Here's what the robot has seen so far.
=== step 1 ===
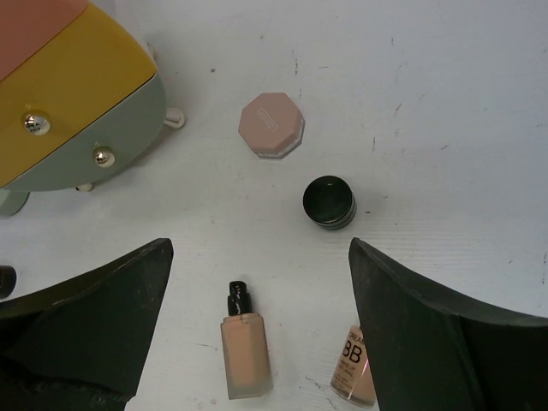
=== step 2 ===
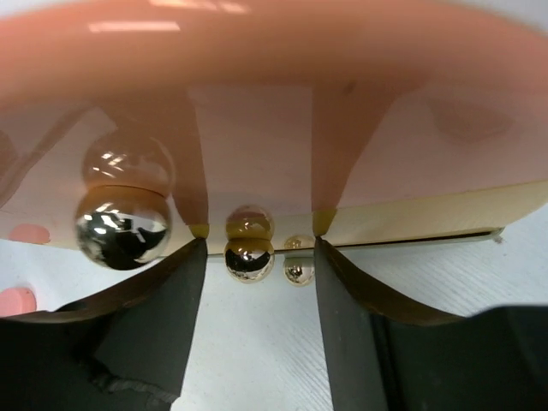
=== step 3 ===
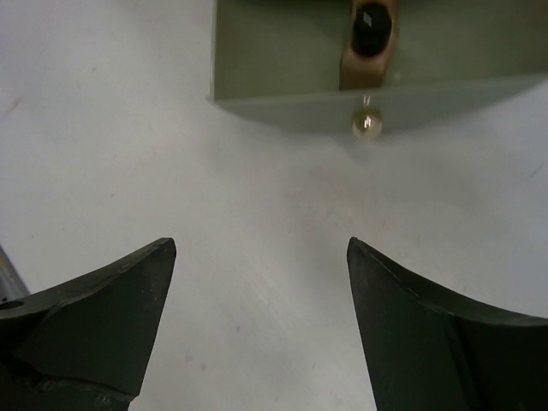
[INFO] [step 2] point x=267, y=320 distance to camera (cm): 28.1
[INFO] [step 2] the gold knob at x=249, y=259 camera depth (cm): 15.5
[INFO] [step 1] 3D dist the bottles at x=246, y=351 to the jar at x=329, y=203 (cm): 14.9
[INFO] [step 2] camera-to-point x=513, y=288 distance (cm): 22.0
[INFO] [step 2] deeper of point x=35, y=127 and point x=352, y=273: point x=352, y=273
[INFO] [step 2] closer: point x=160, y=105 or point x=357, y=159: point x=160, y=105
